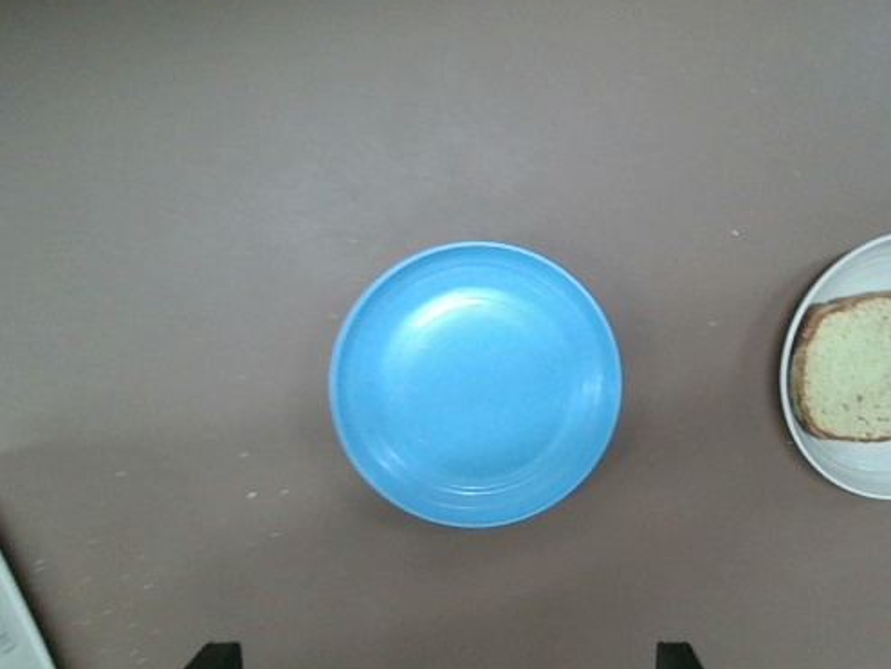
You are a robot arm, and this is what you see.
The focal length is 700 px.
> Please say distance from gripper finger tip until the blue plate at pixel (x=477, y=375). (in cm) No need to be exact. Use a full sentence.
The straight-line distance between the gripper tips and the blue plate at pixel (x=477, y=375) is 34 cm.
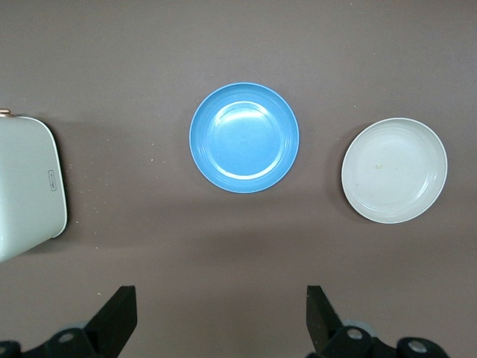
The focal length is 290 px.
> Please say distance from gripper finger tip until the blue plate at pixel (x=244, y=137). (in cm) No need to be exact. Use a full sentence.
The straight-line distance between the gripper tips and the blue plate at pixel (x=244, y=137) is 40 cm.
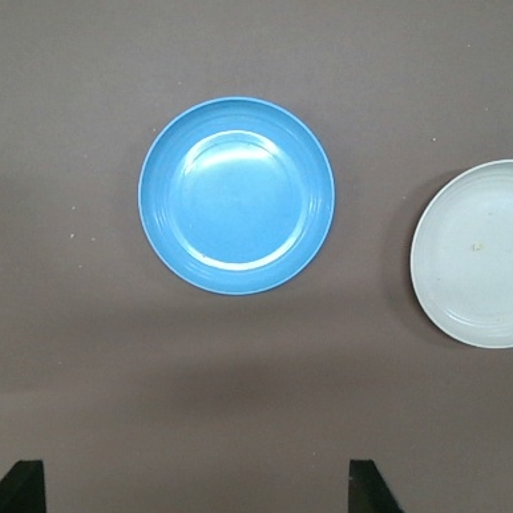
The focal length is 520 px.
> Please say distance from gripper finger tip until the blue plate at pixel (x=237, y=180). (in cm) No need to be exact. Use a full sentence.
The straight-line distance between the gripper tips and the blue plate at pixel (x=237, y=180) is 41 cm.
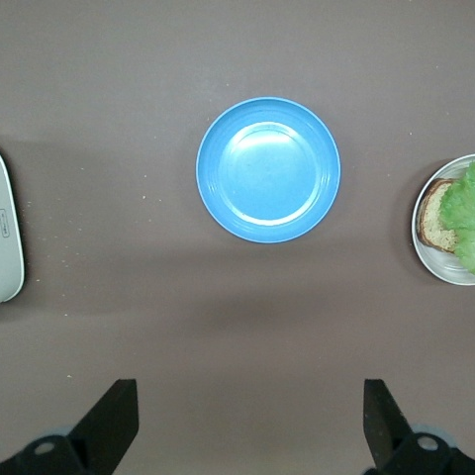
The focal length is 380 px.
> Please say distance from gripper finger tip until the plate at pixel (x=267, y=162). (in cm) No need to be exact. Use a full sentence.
The straight-line distance between the gripper tips and the plate at pixel (x=267, y=162) is 42 cm.
